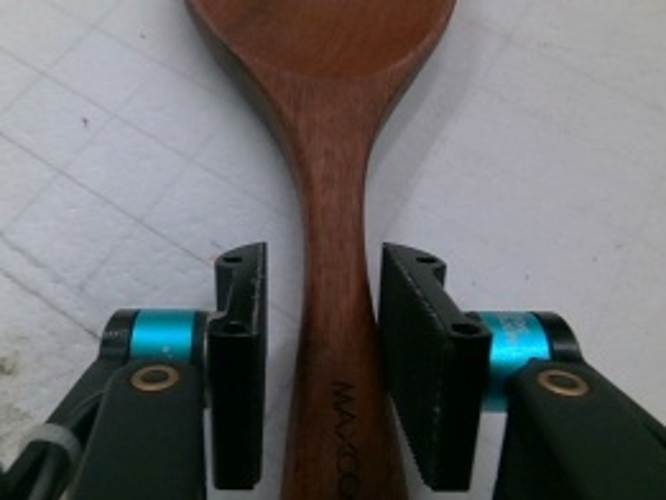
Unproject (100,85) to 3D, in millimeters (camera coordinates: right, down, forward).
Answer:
(-59, -42, 136)

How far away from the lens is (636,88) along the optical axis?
15.4 centimetres

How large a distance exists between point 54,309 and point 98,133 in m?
0.045

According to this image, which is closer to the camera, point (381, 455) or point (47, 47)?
point (381, 455)

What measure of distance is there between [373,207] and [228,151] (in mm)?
37

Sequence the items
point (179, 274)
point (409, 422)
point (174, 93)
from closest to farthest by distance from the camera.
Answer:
point (409, 422) → point (179, 274) → point (174, 93)

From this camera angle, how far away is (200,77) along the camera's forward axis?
0.461 feet

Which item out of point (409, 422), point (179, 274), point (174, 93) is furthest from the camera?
point (174, 93)

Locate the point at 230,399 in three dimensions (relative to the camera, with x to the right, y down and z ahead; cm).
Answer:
(-1.3, 1.9, 7.0)

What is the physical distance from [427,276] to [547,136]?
0.076 m

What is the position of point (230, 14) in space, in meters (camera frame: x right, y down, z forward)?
(-0.024, -0.055, 0.129)

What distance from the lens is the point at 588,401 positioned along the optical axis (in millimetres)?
65

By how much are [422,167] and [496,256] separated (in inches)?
1.07

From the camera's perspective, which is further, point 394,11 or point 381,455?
point 394,11

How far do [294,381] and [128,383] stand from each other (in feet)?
0.108

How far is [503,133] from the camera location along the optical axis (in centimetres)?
14.3

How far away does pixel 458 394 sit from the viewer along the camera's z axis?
0.073 meters

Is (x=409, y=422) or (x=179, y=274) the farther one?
(x=179, y=274)

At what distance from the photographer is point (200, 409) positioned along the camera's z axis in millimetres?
60

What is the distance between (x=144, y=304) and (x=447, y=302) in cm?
6.5

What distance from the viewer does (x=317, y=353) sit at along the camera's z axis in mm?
90

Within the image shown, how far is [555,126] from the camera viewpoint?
0.478 feet

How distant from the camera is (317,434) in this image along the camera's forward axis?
84 millimetres
